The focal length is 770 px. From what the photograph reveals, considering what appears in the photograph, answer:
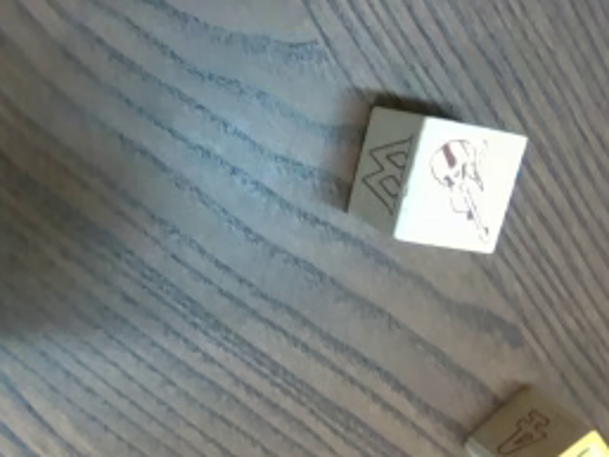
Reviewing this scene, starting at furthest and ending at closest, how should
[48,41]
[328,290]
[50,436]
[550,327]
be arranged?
[550,327], [328,290], [50,436], [48,41]

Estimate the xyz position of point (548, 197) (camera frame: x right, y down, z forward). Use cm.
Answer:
(7.2, -0.9, 24.8)

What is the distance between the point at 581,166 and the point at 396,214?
0.082 metres

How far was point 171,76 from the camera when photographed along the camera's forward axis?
0.644 ft

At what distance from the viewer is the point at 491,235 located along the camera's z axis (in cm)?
20.5

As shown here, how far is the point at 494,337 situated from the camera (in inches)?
9.97

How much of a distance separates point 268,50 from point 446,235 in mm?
65

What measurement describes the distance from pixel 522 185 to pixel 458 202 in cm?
5.1

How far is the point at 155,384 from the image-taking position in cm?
21.4

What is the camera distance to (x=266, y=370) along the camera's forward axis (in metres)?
0.226

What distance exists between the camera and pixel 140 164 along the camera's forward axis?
0.651 feet

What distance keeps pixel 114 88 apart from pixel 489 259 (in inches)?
4.89

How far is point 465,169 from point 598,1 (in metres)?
0.075

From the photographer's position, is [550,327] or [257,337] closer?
[257,337]

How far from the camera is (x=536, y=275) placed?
25.3 centimetres

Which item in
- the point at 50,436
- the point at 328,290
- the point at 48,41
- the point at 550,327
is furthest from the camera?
the point at 550,327

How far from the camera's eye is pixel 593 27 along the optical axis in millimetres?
239

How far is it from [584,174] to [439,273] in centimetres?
5.4

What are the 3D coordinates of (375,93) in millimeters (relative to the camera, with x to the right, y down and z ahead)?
(18, -36, 218)

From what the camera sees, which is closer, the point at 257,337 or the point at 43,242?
the point at 43,242

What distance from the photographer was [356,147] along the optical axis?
22.0 centimetres

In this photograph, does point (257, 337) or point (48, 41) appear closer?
point (48, 41)

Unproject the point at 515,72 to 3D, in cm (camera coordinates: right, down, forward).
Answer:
(5.8, -4.3, 23.3)
